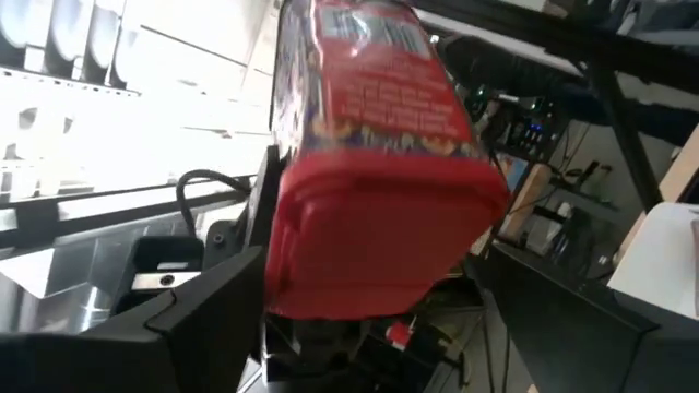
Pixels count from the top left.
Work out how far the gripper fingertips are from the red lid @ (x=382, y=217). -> 4.2 centimeters.
